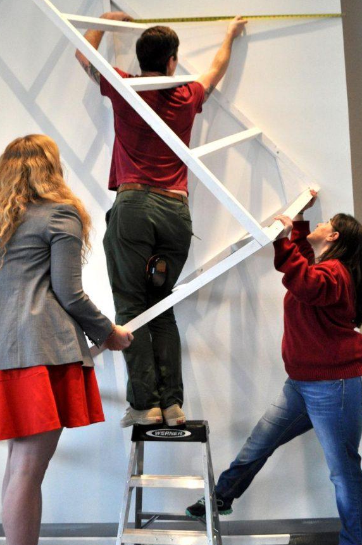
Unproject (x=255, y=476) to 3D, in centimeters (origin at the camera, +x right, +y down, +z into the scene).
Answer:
(34, 93, 285)

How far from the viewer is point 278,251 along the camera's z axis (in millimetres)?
2290

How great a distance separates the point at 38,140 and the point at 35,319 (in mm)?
615

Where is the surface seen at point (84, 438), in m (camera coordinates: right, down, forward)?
(-0.44, 0.77, 2.85)

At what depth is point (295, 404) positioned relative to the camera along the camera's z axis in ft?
8.32

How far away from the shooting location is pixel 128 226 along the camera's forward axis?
244cm

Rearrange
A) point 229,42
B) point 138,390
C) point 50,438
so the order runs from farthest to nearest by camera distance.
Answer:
point 229,42 → point 138,390 → point 50,438

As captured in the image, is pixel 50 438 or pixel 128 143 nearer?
pixel 50 438

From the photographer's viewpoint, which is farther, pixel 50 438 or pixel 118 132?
pixel 118 132

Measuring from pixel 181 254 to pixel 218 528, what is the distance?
114 centimetres

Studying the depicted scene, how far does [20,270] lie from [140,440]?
2.91 feet

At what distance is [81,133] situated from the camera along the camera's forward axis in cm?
290

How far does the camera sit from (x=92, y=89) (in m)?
2.90

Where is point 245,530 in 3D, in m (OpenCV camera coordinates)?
(0.29, 1.16, 2.81)

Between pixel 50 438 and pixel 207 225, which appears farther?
pixel 207 225

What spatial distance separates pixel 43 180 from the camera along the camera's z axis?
6.63ft

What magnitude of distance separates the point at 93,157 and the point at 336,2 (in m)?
1.35

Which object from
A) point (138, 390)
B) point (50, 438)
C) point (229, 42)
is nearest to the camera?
point (50, 438)

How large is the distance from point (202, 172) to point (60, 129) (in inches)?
41.2

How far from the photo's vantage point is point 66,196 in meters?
2.04

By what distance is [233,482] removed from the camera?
8.60ft

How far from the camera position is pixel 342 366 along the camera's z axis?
2.39 meters

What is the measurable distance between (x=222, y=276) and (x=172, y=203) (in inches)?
20.6
